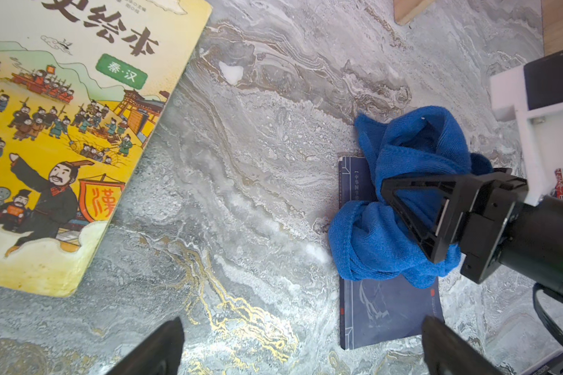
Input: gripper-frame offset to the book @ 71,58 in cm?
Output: Left 16.4 cm, then up 8.7 cm, then forward 13.3 cm.
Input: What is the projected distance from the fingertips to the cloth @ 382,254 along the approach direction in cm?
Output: 11.0 cm.
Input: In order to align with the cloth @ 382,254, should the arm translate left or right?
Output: Right.
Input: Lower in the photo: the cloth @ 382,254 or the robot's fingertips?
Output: The robot's fingertips.
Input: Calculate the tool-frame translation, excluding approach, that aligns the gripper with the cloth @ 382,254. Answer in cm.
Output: Right 7.1 cm, then down 5.9 cm.
